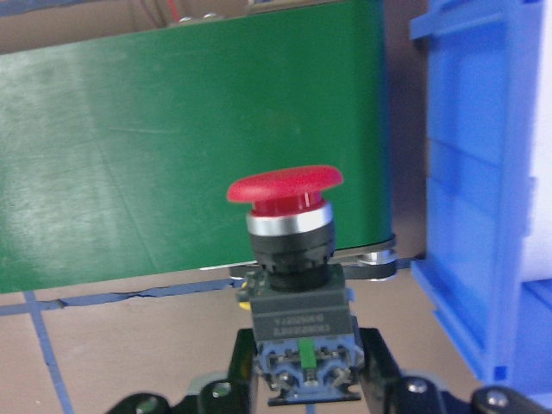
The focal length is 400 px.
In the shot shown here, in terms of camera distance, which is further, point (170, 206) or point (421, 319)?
point (421, 319)

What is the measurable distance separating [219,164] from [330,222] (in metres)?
0.134

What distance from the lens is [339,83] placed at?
0.235 meters

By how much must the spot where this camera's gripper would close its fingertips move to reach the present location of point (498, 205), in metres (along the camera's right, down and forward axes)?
(0.096, -0.059, 0.036)

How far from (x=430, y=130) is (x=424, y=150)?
0.74 inches

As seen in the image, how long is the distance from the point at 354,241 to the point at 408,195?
0.306ft

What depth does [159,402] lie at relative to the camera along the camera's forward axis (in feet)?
0.344

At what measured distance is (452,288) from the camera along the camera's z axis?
28.9 cm

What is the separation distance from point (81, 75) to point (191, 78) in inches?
2.55

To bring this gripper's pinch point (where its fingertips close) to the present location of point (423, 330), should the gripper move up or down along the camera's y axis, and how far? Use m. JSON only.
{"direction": "down", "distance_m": 0.058}

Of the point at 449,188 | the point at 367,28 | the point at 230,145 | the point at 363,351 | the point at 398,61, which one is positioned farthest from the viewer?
the point at 398,61

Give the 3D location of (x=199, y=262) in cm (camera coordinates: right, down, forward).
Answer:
(-5.5, 3.9, 26.8)

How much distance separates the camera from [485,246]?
0.231 meters

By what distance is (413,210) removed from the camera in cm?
33.4

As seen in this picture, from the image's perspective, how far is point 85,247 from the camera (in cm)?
26.5

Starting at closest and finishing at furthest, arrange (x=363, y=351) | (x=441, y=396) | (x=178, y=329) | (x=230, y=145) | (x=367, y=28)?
(x=441, y=396) → (x=363, y=351) → (x=367, y=28) → (x=230, y=145) → (x=178, y=329)

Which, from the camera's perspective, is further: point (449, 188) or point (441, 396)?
point (449, 188)

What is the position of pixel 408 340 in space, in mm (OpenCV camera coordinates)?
(120, 128, 375)

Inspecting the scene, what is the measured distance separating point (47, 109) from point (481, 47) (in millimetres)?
252

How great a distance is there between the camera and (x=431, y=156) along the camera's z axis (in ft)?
1.016

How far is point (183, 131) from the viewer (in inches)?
9.72

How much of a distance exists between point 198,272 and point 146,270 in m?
0.087

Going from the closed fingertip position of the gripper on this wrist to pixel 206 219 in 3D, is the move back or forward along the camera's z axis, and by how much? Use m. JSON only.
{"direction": "forward", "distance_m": 0.102}

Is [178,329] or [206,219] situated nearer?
[206,219]

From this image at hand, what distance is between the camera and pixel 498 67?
0.195 metres

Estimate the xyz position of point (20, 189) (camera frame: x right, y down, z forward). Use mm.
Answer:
(-168, -10, 255)

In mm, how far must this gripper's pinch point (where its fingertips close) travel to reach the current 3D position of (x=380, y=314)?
227
